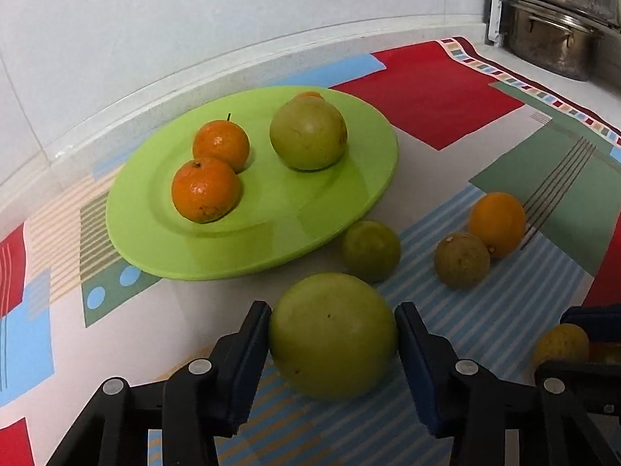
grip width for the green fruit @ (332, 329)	0.044 m
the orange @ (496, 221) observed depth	0.139 m
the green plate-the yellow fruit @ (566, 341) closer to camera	the yellow fruit
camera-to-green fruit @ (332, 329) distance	0.092 m
